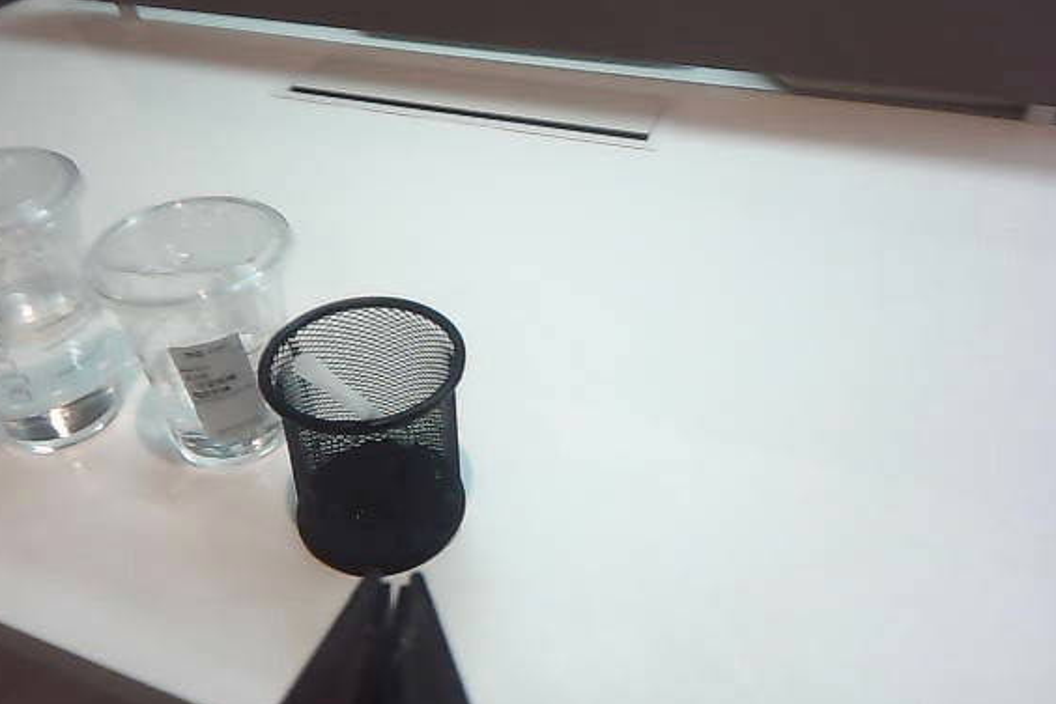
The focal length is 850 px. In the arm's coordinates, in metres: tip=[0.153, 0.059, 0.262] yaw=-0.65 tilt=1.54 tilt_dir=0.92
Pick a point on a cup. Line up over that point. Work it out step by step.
Cup: at (185, 271)
Spot straight below the gripper: below the image
Error right in the image ≈ -0.129 m
Error up in the image ≈ 0.264 m
Image right, in the arm's axes = (cos(yaw), sin(yaw)) = (cos(-0.65), sin(-0.65)) = (0.796, -0.605)
Image up, in the arm's axes = (-sin(yaw), cos(yaw)) = (0.605, 0.796)
Move = error right · image right + error up · image up = -0.129 · (0.796, -0.605) + 0.264 · (0.605, 0.796) = (0.057, 0.288) m
Target = tip + move = (0.153, 0.059) + (0.057, 0.288) = (0.210, 0.347) m
Length of the move = √(0.057² + 0.288²) = 0.294 m
Already lined up (within 0.02 m)? 0.294 ≥ 0.02, so no
